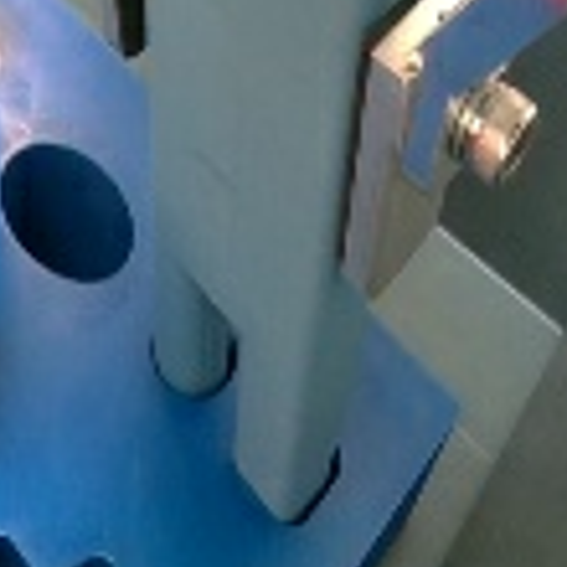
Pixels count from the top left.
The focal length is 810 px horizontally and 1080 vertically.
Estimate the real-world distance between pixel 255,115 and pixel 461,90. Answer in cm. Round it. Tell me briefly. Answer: The estimated distance from pixel 461,90 to pixel 255,115 is 4 cm.
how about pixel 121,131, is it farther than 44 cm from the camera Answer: no
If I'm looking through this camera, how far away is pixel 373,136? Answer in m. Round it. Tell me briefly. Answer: Pixel 373,136 appears at a camera distance of 0.11 m.
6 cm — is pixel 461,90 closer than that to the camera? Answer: no
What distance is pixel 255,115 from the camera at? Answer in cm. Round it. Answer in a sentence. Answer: Seen from the camera, pixel 255,115 lies at a depth of 13 cm.
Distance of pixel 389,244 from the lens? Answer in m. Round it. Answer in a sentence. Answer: From where the picture was taken, pixel 389,244 is about 0.13 m away.
